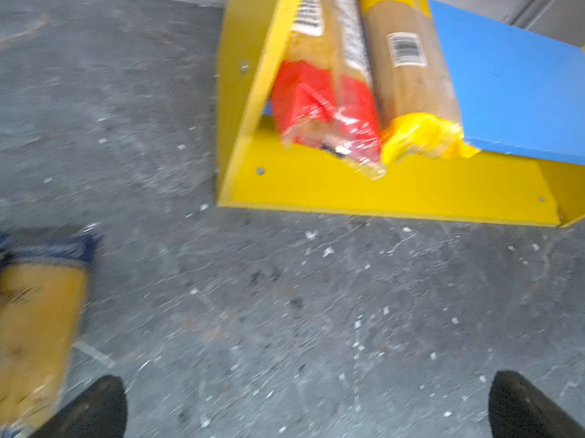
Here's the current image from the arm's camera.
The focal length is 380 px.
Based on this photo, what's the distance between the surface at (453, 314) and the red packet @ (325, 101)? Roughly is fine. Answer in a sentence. A string stretched from the surface at (453, 314) to the red packet @ (325, 101) would measure 0.29 m.
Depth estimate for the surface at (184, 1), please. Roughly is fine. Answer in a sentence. The distance from the camera to the surface at (184, 1) is 0.49 m.
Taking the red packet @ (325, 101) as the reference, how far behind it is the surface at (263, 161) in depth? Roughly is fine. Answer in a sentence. Behind the red packet @ (325, 101), at a greater camera distance, sits the surface at (263, 161), by 0.17 m.
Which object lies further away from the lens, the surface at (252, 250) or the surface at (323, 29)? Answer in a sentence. Of the surface at (252, 250) and the surface at (323, 29), the camera is farther from the surface at (252, 250).
